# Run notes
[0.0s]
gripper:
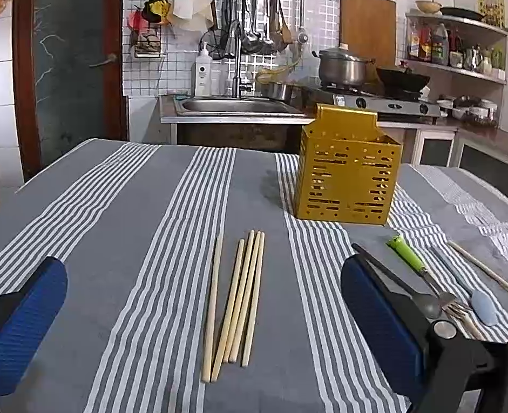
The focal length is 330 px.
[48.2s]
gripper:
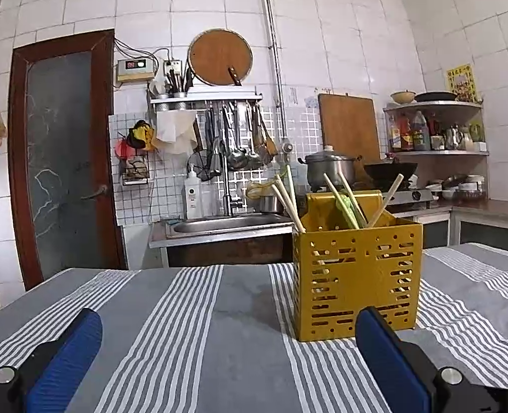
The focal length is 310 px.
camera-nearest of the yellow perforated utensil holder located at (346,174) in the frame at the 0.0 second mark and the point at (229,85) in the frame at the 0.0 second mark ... the yellow perforated utensil holder located at (346,174) in the frame at the 0.0 second mark
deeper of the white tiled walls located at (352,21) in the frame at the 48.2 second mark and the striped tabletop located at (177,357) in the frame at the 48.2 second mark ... the white tiled walls
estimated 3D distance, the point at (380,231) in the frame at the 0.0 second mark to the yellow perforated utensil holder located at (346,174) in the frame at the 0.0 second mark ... 10.3 centimeters
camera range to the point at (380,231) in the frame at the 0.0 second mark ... 48.9 centimeters
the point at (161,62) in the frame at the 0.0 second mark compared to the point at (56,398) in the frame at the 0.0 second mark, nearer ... the point at (56,398) in the frame at the 0.0 second mark
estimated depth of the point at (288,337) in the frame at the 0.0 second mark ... 29.2 centimeters
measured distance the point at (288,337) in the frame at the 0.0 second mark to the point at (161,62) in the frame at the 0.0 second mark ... 159.8 centimeters
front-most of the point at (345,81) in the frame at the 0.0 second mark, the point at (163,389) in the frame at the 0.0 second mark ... the point at (163,389) in the frame at the 0.0 second mark
